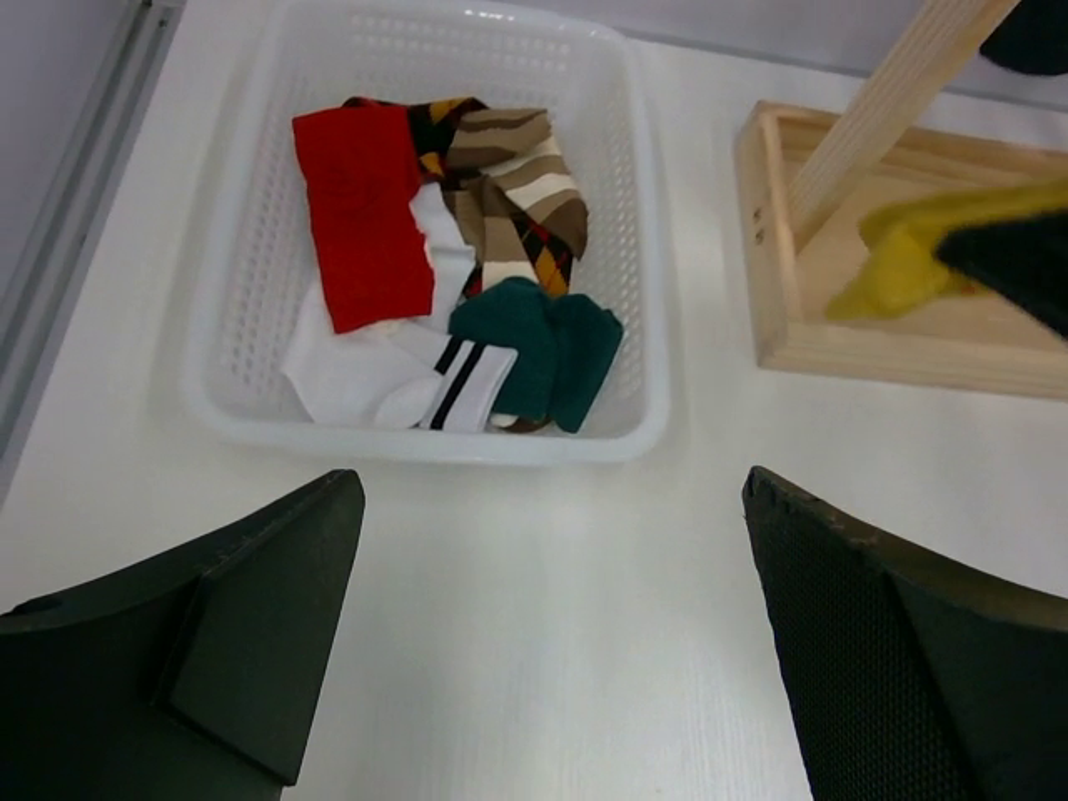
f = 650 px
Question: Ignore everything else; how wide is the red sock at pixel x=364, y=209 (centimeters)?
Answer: 6.9 centimetres

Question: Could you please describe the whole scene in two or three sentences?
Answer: A white plastic basket with perforated sides sits on a white surface and contains socks or similar fabric items in red, white, dark teal, brown stripes and a multicoloured pattern. To the right is a light wooden frame or tray with an upright wooden post, and a yellow fabric item is in front of it. Dark gripper jaws extend into the view from the lower corners.

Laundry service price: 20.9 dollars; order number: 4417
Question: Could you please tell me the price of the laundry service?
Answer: 20.9 dollars

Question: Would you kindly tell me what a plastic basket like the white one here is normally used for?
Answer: It is normally used for storing or carrying small household items.

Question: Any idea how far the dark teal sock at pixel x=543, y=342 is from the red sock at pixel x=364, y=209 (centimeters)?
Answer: 15.6 centimetres

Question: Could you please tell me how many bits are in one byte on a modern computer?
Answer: Eight bits

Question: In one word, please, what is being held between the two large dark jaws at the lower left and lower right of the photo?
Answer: Nothing

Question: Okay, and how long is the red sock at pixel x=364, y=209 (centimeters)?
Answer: 15.2 centimetres

